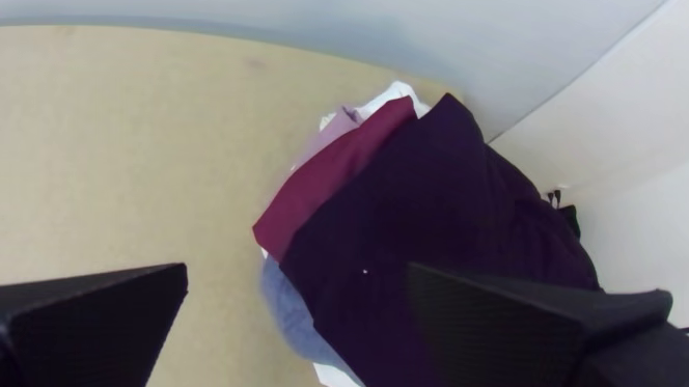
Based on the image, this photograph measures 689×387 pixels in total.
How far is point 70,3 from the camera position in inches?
14.58

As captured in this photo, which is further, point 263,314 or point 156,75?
point 156,75

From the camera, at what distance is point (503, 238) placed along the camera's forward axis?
24.4cm

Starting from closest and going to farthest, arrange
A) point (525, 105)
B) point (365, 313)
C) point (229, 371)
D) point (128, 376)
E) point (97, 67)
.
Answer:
point (128, 376) → point (365, 313) → point (229, 371) → point (97, 67) → point (525, 105)

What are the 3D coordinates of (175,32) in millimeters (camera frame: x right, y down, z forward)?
(-224, -220, 409)

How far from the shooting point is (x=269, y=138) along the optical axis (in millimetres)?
408

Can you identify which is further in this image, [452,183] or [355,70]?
[355,70]

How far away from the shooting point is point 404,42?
53.0 centimetres

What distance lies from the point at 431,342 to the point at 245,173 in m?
0.33

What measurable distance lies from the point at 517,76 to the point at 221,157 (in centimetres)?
55.0

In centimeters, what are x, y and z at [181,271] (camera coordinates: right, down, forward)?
(-4.7, 2.3, 9.5)

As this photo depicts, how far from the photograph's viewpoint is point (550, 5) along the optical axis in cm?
42.5

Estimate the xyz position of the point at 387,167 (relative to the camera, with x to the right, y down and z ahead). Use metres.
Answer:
(0.031, -0.018, 0.252)

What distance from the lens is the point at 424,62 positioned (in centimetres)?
57.8

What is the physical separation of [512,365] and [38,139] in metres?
0.49

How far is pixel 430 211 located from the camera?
0.783 ft

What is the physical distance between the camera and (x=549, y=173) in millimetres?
1024

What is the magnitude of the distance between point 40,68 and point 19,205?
199 millimetres

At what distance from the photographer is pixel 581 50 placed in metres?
0.51

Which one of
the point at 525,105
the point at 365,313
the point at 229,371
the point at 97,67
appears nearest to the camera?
the point at 365,313

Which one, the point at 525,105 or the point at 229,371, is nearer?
the point at 229,371

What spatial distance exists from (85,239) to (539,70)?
2.494ft

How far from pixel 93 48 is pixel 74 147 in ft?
0.50
